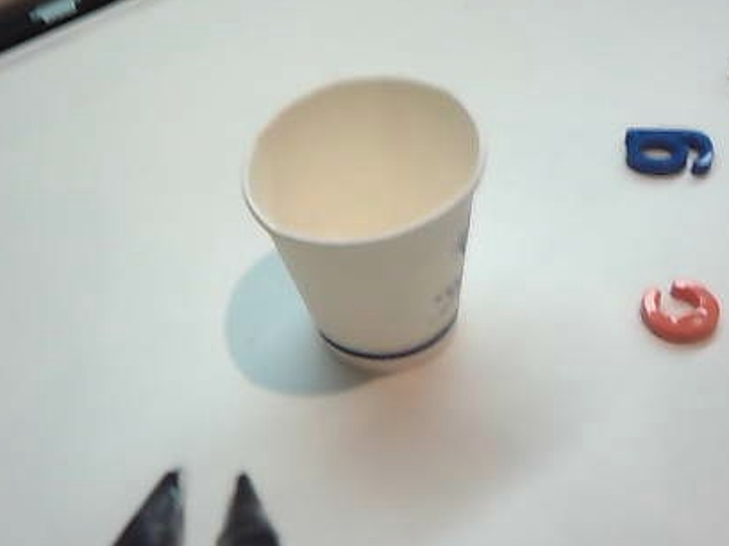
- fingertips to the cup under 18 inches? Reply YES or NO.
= YES
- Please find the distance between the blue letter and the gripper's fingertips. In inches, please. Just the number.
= 11.5
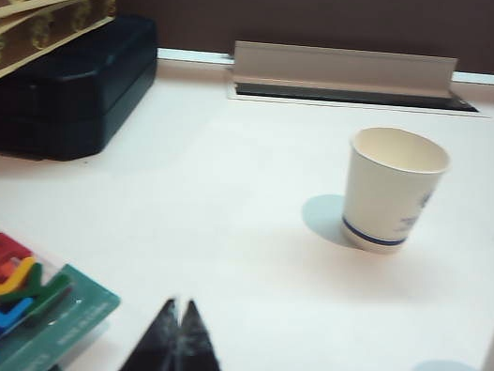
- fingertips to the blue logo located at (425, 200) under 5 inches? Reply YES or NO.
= NO
